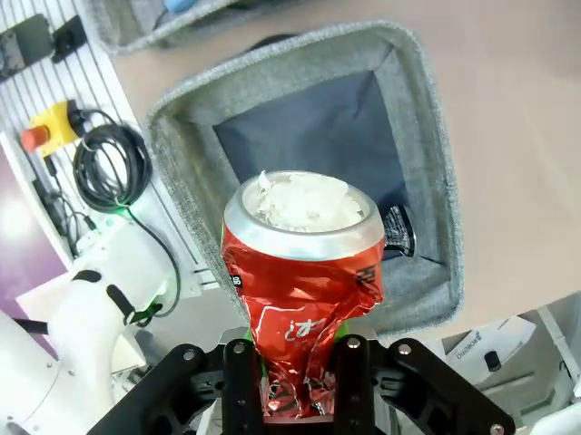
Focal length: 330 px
**Question:** distance from camera to the spot at pixel column 222, row 209?
1. 33.0cm 2. 16.3cm
**Answer:** 1

**Question:** Let me know the depth of the spot at pixel column 314, row 165.
1. 18.8cm 2. 31.3cm
**Answer:** 2

**Question:** What is the depth value of the spot at pixel column 92, row 299?
1. 71.8cm 2. 38.9cm
**Answer:** 2

**Question:** Find the distance between the spot at pixel column 110, row 218 and the spot at pixel column 346, row 261.
1. 126.3cm 2. 82.7cm 3. 54.1cm
**Answer:** 3

**Question:** What's the z-distance of the spot at pixel column 110, row 218 from the camera?
1. 51.6cm 2. 15.0cm 3. 34.2cm 4. 22.6cm
**Answer:** 1

**Question:** Compared with the spot at pixel column 483, row 204, is the spot at pixel column 26, row 82 farther from the camera?
1. No 2. Yes
**Answer:** 2

**Question:** How far is the spot at pixel column 346, row 261 from where the picture was taken?
1. 22.7cm 2. 14.3cm 3. 9.0cm
**Answer:** 3

